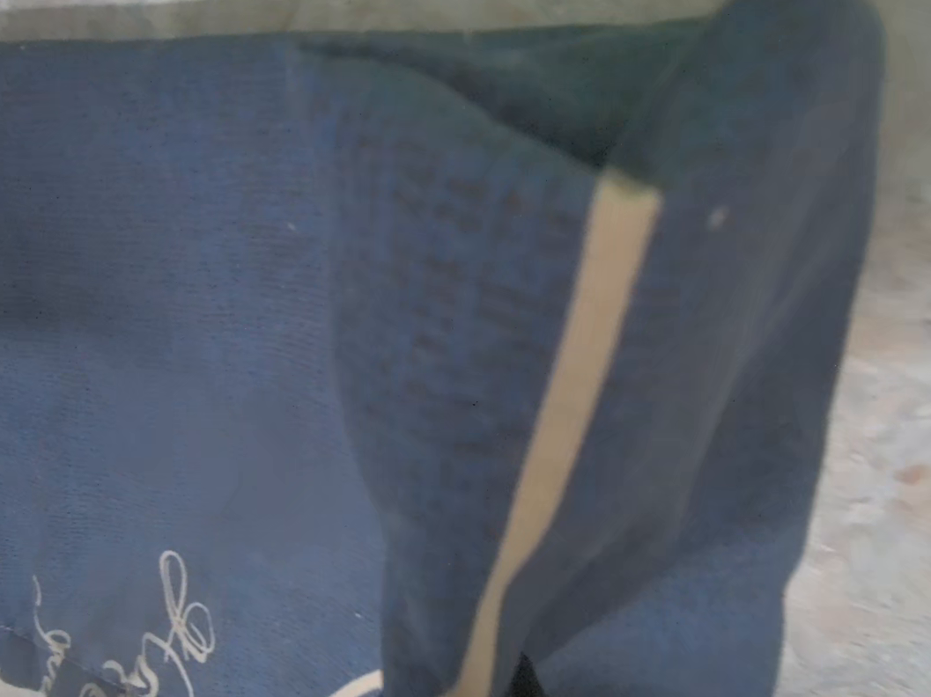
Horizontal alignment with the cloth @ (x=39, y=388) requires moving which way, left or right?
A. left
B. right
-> A
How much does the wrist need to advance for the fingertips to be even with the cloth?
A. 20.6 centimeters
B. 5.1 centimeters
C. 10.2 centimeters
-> C
